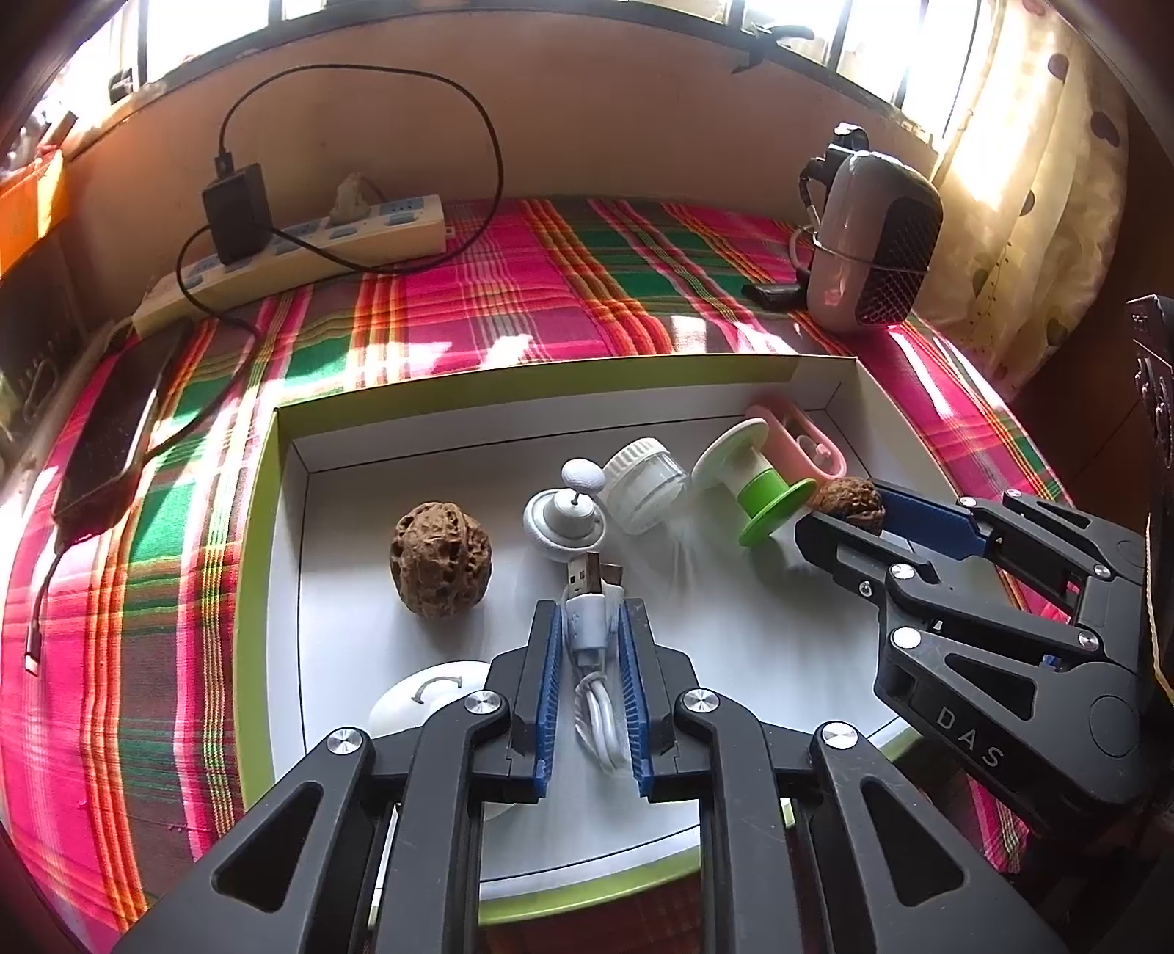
the white round gadget at (x=564, y=521) grip opening = 2.7 centimeters
the white round gadget at (x=564, y=521) depth value = 13.0 centimeters
the white round gadget at (x=564, y=521) ↔ the walnut at (x=442, y=558) distance = 3.7 centimeters
range to the walnut at (x=442, y=558) = 11.1 centimeters
